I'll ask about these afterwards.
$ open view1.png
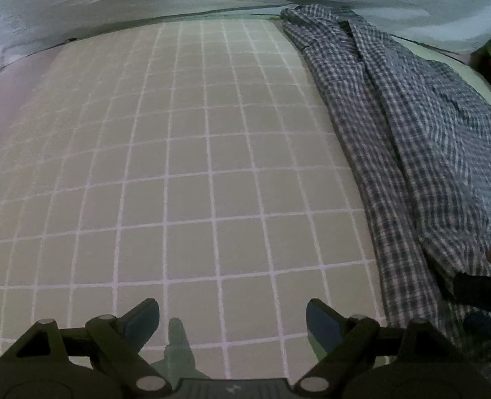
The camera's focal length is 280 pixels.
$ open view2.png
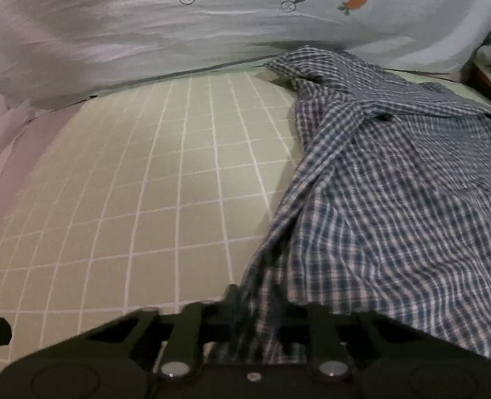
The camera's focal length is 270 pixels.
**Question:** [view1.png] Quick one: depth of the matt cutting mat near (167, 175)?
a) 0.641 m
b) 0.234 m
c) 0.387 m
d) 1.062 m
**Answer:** b

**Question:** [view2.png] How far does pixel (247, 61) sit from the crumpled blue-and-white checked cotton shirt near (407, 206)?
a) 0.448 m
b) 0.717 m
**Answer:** a

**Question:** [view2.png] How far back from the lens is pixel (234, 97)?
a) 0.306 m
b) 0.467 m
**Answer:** b

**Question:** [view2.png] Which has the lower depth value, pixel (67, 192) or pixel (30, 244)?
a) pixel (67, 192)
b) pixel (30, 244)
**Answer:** b

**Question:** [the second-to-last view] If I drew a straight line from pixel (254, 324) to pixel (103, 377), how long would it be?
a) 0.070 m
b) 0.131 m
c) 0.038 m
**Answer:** b

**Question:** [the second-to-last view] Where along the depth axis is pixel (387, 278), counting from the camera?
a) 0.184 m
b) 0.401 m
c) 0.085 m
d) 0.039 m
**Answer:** a

